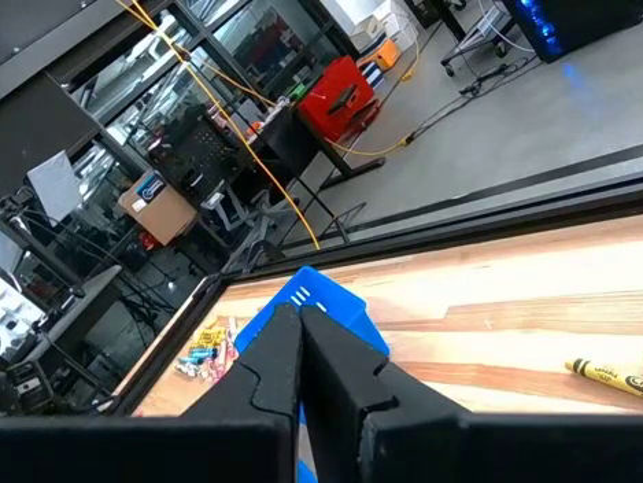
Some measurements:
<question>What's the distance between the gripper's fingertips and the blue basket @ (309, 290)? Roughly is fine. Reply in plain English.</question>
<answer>Distance is 37 cm.</answer>
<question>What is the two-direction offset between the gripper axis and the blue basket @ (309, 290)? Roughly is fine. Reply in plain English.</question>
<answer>The gripper should go 4 cm to the right and 16 cm down.</answer>
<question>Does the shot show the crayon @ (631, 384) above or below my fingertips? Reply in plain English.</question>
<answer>The crayon @ (631, 384) appears below the fingertips in the shot.</answer>
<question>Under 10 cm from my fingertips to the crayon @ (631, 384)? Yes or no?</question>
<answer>No.</answer>
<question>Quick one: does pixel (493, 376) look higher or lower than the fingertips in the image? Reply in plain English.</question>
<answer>Pixel (493, 376) is lower in the image.</answer>
